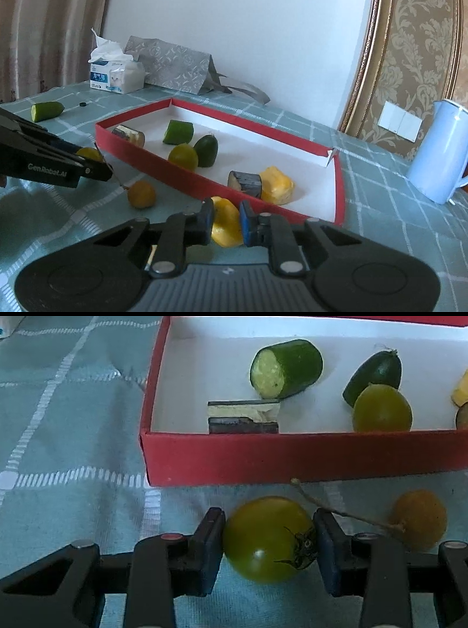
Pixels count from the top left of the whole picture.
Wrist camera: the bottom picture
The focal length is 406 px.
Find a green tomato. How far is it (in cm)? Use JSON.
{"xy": [268, 538], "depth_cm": 12.9}
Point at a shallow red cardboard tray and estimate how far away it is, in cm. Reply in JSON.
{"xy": [327, 459], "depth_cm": 19.6}
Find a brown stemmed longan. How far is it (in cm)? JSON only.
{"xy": [419, 518], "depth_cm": 16.7}
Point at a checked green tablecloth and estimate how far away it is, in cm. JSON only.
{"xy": [29, 412], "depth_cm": 23.9}
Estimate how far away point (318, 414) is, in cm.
25.6
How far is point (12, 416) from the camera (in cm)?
23.5
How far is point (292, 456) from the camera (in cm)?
19.2
